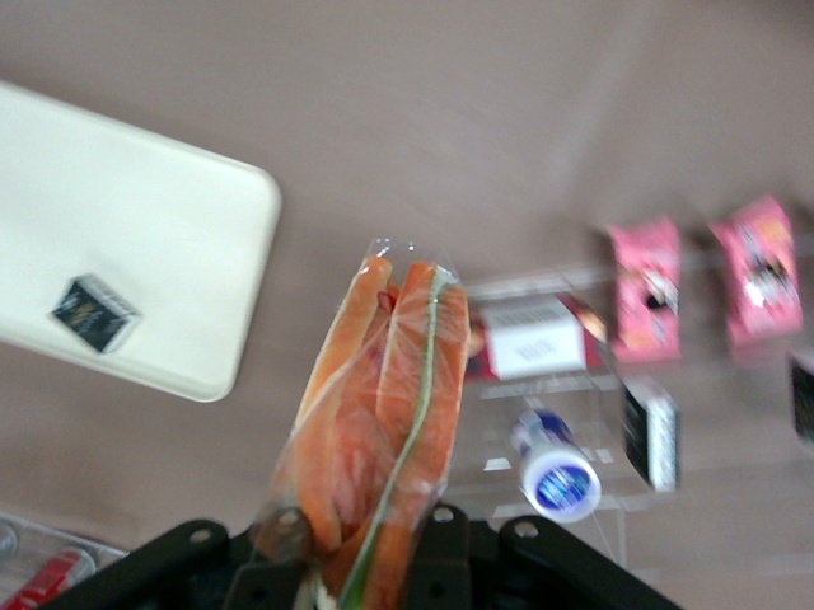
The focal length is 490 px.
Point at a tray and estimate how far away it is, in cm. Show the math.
Pixel: (171, 221)
Opposite edges: (76, 362), (148, 133)
Apparent size = √((148 − 76)² + (362 − 133)²) = 240 px
Real size ≈ 27.3 cm
Distance = focal length × real size / apparent size = 490 × 27.3 / 240 = 55.7 cm
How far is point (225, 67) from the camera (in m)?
0.48
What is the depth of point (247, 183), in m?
0.51
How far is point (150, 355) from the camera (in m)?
0.55
